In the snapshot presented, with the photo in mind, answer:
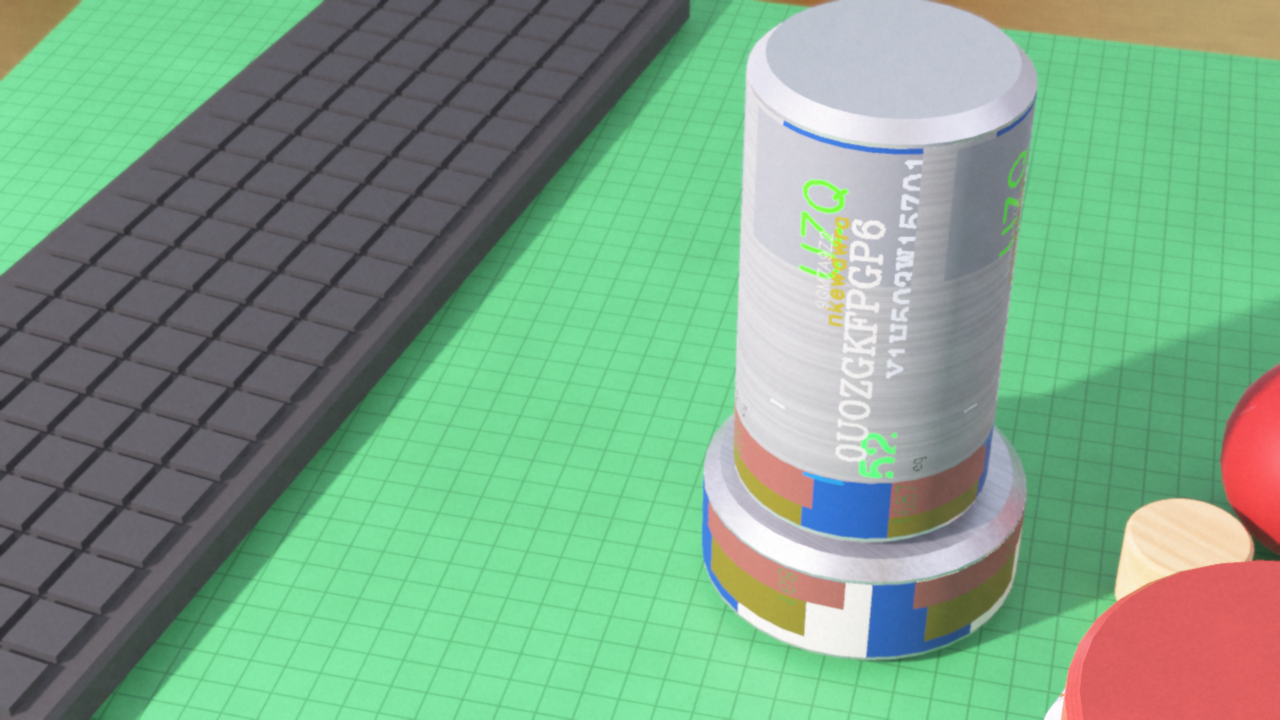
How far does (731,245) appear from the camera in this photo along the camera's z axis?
694mm

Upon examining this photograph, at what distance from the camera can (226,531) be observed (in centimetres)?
56.3

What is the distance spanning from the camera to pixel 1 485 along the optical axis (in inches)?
22.36

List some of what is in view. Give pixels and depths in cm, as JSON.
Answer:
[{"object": "can", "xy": [877, 263], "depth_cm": 46.7}]

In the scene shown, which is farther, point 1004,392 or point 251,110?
point 251,110

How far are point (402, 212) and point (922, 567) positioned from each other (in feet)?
0.803

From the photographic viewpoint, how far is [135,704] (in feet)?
1.724

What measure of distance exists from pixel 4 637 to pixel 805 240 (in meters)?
0.225

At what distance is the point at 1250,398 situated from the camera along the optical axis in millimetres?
555

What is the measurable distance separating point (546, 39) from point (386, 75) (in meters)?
0.064

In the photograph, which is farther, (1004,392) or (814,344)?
(1004,392)

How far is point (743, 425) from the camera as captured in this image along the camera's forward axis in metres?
0.523

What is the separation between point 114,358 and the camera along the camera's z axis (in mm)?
615

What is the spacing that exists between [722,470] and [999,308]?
92 millimetres

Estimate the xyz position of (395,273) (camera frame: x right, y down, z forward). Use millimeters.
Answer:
(-76, -27, 651)

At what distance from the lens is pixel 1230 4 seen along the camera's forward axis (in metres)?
2.671

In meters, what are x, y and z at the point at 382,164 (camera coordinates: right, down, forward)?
(-0.087, -0.066, 0.706)

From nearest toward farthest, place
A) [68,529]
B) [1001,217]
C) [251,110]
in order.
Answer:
[1001,217] → [68,529] → [251,110]
